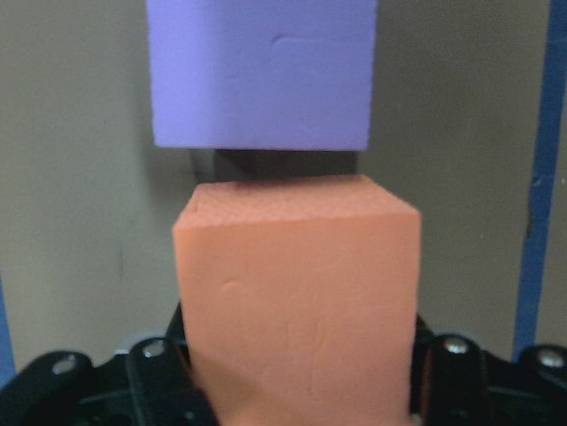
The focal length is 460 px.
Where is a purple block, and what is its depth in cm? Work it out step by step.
Location: (260, 52)
Edges: (151, 51), (373, 51)
Size in the image = 373 - 151 = 222 px
Physical size ≈ 5.8 cm
Depth = focal length × physical size / size in the image = 460 × 5.8 / 222 = 12.0 cm
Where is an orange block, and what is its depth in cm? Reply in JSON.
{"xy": [298, 291], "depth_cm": 11.4}
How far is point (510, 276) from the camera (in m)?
0.205
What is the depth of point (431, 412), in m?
0.080
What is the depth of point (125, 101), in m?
0.187
